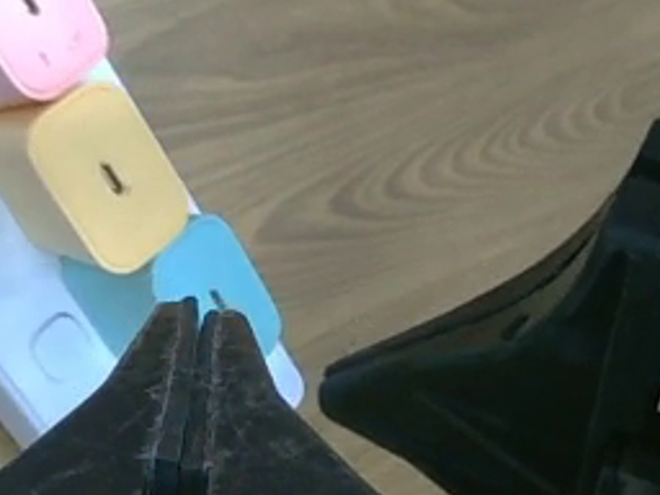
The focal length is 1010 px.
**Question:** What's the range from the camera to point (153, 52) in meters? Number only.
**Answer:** 0.317

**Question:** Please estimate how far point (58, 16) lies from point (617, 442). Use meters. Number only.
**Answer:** 0.149

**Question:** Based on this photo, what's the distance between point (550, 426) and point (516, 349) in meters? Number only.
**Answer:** 0.021

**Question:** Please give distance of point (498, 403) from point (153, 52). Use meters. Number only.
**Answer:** 0.157

